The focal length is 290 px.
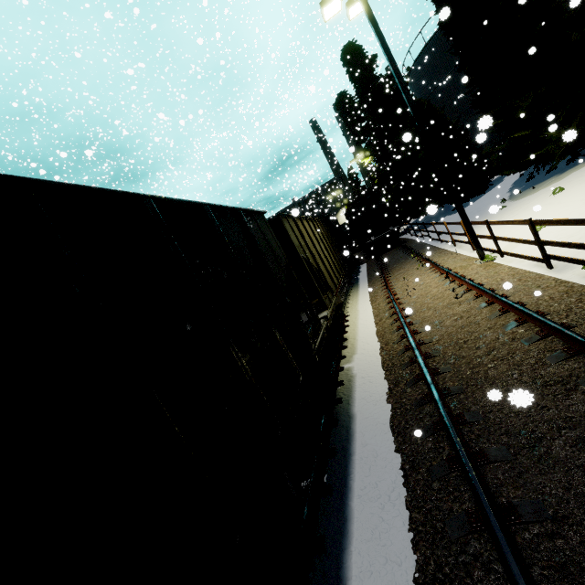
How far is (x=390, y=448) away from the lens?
437 centimetres

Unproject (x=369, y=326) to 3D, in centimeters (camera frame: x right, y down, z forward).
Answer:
(257, 114, 972)

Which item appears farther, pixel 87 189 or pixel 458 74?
pixel 458 74

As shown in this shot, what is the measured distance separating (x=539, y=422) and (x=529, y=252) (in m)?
7.21

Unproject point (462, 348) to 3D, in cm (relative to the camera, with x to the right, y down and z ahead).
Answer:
(333, 110, 571)

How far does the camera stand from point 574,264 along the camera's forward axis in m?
6.81

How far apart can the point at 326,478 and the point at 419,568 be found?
1.63 metres

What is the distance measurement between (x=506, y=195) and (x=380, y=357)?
1527cm

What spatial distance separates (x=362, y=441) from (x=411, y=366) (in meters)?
2.08

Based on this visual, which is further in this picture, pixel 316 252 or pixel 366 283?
pixel 366 283

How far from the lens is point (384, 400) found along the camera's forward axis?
5566 millimetres

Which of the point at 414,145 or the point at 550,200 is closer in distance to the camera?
the point at 550,200

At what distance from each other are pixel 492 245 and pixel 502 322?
6.78 m

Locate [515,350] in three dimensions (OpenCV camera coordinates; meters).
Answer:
(3.73, 0.97, 4.88)

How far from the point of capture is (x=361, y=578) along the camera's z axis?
2.89 m

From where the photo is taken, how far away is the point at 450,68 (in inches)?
899

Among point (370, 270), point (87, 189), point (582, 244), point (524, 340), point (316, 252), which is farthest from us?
point (370, 270)

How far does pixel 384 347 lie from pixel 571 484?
4.97 meters

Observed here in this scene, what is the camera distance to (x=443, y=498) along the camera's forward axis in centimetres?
323

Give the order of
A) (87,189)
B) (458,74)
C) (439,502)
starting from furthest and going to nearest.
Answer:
1. (458,74)
2. (439,502)
3. (87,189)

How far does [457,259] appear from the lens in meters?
12.0

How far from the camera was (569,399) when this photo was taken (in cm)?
355

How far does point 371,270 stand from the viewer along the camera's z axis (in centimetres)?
2016
